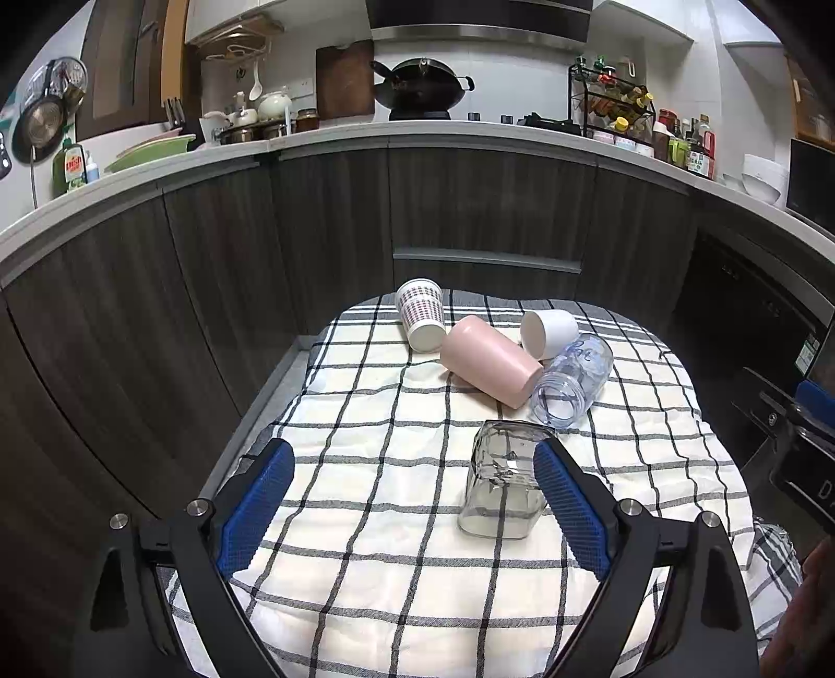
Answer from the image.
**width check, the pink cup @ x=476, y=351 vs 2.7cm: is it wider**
Yep.

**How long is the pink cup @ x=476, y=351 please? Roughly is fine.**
Approx. 11cm.

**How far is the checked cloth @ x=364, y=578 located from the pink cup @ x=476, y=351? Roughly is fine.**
Approx. 26cm.

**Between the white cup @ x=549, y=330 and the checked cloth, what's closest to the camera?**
The checked cloth.

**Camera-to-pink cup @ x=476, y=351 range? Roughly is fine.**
Approx. 35cm.

